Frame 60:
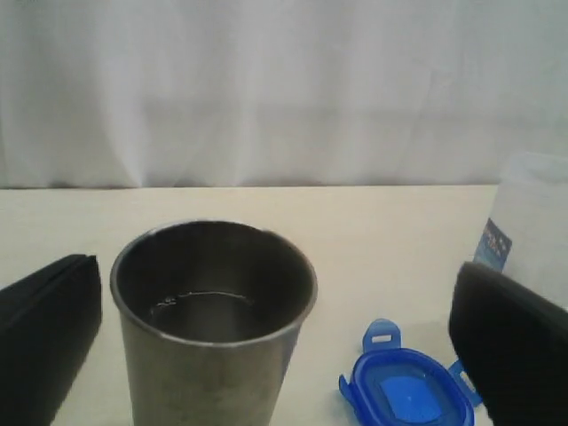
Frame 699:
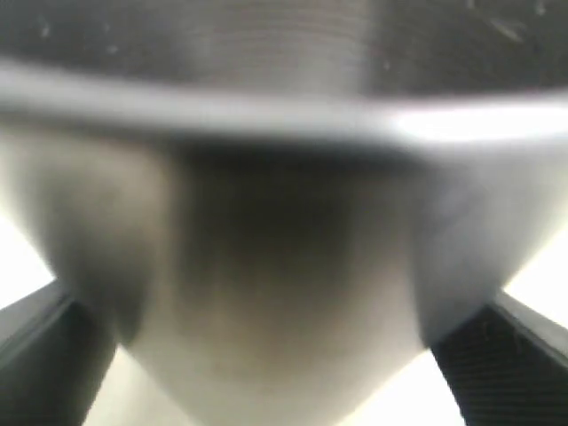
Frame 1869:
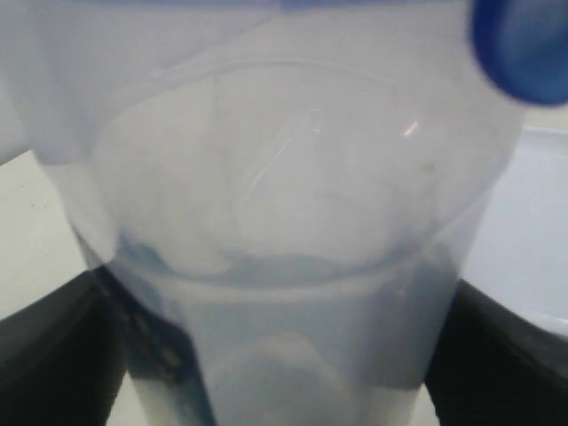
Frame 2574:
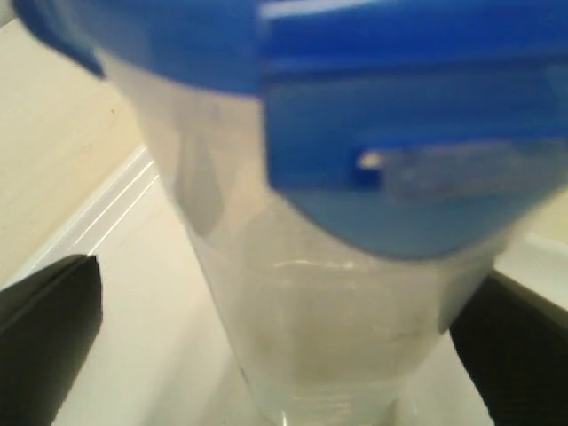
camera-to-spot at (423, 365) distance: 7 inches
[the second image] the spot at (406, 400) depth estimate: 6 inches
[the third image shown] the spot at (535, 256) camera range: 9 inches
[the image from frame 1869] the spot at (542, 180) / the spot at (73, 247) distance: 11 inches
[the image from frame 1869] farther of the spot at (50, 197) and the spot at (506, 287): the spot at (50, 197)
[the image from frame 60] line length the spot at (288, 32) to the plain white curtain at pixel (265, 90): 3 inches
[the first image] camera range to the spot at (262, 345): 7 inches
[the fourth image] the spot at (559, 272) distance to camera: 8 inches
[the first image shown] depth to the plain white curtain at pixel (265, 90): 22 inches
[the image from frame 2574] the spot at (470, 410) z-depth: 7 inches
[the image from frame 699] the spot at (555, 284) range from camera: 8 inches
